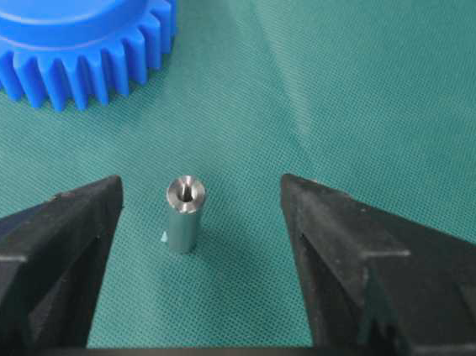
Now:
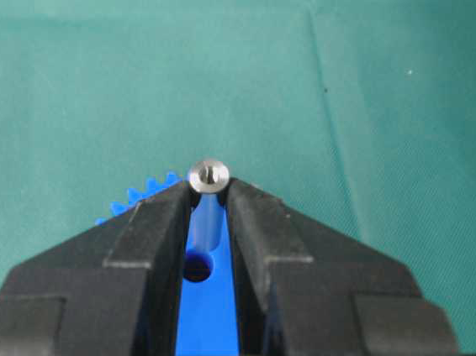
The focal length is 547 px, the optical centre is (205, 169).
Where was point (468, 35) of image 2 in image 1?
out of view
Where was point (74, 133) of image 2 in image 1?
out of view
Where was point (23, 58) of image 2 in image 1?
out of view
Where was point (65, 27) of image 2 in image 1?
out of view
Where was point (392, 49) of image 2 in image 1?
out of view
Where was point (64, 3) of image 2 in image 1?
out of view
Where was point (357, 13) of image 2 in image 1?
out of view
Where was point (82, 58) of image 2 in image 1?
out of view
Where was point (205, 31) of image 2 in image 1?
out of view
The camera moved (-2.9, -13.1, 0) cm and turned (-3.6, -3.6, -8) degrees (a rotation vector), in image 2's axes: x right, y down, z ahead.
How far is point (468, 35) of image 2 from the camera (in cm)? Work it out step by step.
In image 1: out of view, so can't triangulate
Estimated depth ≈ 27.8 cm
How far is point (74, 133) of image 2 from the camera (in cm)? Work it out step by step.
In image 1: out of view, so can't triangulate
Estimated depth ≈ 23.9 cm
